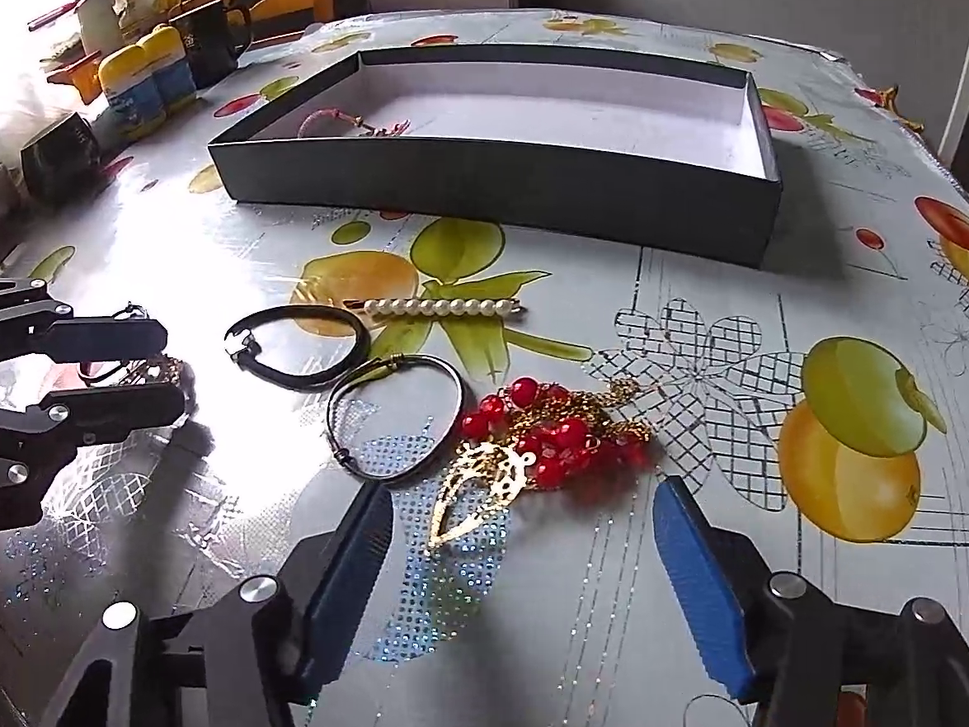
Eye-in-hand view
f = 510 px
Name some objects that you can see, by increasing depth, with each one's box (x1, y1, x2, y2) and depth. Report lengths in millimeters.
black cord bracelet: [325, 354, 468, 484], 168 mm
black cord bracelet: [223, 304, 370, 391], 180 mm
white pearl hair clip: [345, 298, 524, 318], 184 mm
black shallow box: [209, 45, 782, 267], 266 mm
black mug: [170, 0, 252, 89], 488 mm

